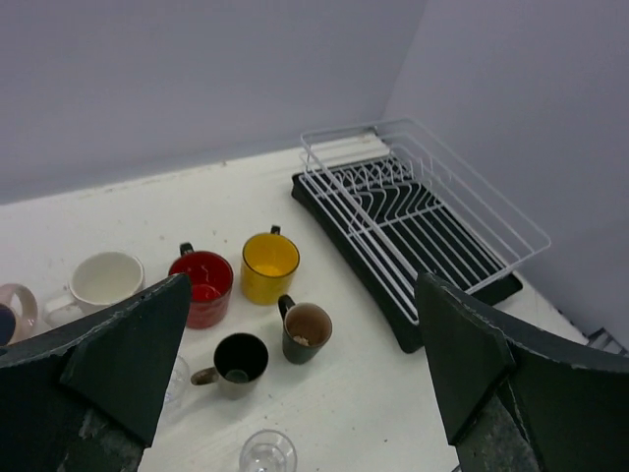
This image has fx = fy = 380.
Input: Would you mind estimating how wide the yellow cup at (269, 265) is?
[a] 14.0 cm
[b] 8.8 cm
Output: b
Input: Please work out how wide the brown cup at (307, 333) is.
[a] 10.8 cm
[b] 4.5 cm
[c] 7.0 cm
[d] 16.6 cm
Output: c
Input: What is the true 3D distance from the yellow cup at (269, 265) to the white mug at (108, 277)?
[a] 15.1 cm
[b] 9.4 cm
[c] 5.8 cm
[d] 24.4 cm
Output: d
